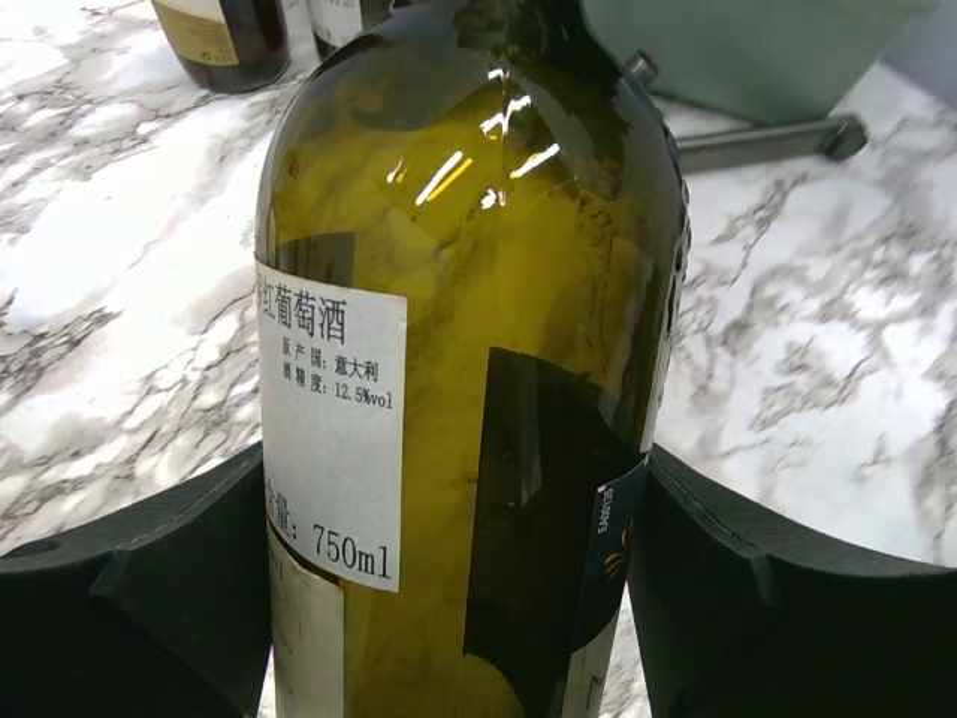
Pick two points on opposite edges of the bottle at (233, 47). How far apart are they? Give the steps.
Actual span ≈ 7.0 cm
Opposite edges: (172, 47), (287, 47)
Span in pixels = 287 - 172 = 115 px
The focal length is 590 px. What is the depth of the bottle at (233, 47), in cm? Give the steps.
Distance = focal length * actual span / span in pixels = 590 * 7.0 / 115 = 35.9 cm
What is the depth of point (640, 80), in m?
0.346
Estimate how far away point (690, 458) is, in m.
0.299
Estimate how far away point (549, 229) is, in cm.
7.4
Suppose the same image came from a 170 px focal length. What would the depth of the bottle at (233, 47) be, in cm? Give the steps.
Distance = focal length * actual span / span in pixels = 170 * 7.0 / 115 = 10.3 cm
